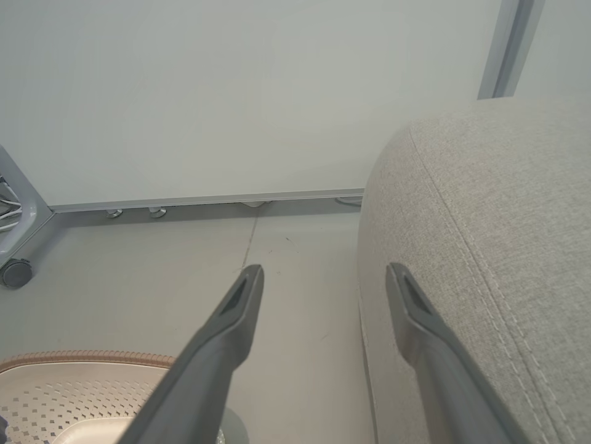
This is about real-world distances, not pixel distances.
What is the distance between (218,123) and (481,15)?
48.9cm

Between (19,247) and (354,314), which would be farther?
(19,247)

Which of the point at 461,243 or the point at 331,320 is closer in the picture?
the point at 461,243

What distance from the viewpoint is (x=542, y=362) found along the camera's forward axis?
109 mm

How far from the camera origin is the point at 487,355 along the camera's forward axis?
5.00 inches

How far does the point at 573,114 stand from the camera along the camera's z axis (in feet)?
0.75

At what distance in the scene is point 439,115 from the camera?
0.30 m

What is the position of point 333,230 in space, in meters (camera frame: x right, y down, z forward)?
(0.091, 0.022, 0.714)

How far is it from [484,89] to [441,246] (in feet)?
1.72

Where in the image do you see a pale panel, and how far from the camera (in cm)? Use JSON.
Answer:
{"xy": [234, 93], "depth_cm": 57.7}

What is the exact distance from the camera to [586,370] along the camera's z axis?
9.8 cm

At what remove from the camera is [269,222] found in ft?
2.49

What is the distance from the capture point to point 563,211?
0.489 ft

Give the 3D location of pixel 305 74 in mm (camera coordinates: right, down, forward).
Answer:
(17, -257, 552)

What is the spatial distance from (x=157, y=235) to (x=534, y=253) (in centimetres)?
76.6

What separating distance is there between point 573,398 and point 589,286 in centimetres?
4.9

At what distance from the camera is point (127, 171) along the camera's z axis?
68.5 cm

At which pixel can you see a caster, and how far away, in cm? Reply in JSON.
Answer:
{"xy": [12, 274], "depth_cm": 65.0}

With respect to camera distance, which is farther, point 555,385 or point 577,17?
point 577,17
